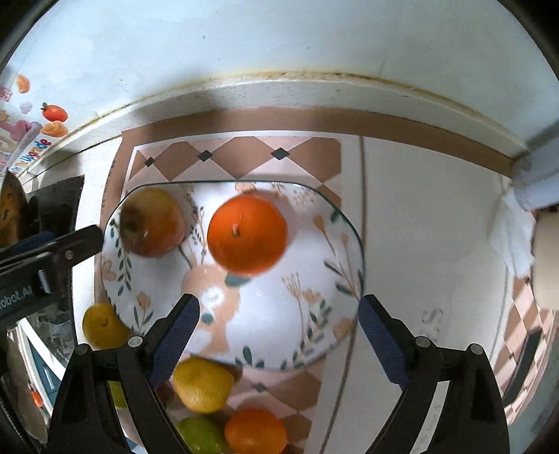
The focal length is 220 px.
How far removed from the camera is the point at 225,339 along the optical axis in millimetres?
178

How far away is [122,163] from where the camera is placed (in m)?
0.23

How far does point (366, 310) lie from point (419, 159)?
185 millimetres

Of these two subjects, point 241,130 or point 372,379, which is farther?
point 241,130

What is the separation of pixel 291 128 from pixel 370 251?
147 mm

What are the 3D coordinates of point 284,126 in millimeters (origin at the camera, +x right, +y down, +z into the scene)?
(6, -117, 207)

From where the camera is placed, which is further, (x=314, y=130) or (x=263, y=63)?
(x=314, y=130)

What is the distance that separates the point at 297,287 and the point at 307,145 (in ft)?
0.45

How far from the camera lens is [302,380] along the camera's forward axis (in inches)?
7.05

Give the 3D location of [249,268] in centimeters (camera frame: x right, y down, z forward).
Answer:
(-2.0, 2.2, 15.1)

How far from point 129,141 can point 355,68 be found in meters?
0.30

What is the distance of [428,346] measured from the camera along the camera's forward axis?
6.1 centimetres

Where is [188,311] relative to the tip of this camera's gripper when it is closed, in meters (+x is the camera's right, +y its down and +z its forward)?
(-0.046, 0.000, -0.033)

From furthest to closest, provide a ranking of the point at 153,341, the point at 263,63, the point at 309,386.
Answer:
the point at 309,386
the point at 263,63
the point at 153,341

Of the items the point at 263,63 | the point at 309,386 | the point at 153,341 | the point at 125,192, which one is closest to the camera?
the point at 153,341

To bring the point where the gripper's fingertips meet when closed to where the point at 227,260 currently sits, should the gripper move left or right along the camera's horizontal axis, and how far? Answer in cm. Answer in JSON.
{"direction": "left", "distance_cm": 3.7}

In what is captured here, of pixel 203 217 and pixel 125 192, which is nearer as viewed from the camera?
pixel 203 217

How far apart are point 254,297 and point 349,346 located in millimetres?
102

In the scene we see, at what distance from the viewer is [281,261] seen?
186mm

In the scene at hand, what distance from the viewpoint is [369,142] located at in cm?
19.5

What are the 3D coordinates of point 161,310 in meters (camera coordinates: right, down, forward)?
(-0.123, 0.077, 0.194)

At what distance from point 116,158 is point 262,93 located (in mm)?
231

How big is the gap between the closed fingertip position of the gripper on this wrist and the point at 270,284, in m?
0.06

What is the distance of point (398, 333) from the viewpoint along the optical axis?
0.07m

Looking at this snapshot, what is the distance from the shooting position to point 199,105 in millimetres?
207

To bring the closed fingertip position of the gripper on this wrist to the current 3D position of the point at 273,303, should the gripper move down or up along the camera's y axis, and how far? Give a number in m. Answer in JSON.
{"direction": "down", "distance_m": 0.021}

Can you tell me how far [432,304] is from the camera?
17.0 centimetres
